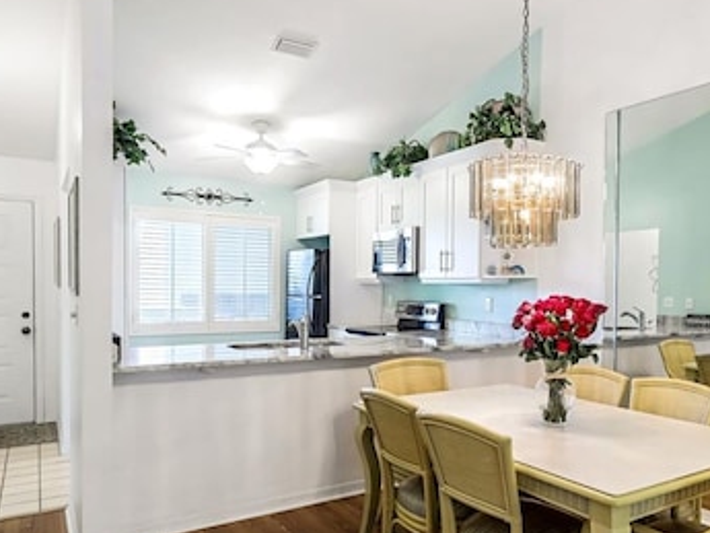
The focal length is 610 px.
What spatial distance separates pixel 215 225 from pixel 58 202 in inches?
56.3

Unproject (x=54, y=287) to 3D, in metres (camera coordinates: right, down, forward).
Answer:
(-2.65, 0.21, 5.90)

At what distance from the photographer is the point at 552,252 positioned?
4.25 meters

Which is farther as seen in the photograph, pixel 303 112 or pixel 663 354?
pixel 303 112

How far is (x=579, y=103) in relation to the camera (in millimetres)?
4021

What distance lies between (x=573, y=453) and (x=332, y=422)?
74.0 inches

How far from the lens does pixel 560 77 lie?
420 cm

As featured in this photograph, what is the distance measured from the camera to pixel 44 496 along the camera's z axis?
3885mm

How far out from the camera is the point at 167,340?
6.41m

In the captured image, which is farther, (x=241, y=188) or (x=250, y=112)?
(x=241, y=188)

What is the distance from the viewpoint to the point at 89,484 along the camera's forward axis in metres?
2.82

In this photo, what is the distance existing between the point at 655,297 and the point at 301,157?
9.15ft

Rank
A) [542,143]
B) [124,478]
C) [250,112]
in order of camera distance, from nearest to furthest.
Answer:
[124,478], [542,143], [250,112]

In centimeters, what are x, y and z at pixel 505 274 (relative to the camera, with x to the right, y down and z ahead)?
(112, 6, 441)

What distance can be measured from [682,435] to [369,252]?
4.02 metres

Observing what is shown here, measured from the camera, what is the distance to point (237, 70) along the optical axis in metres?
4.47

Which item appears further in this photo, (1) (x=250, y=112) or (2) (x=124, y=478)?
(1) (x=250, y=112)

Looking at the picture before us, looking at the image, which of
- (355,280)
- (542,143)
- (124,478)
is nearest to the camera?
(124,478)

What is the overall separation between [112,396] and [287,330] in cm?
395

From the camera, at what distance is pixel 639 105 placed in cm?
357

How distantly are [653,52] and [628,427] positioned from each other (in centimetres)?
233

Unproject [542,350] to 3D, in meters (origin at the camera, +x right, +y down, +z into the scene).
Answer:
(0.75, 0.34, 2.35)

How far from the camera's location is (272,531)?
3185 mm
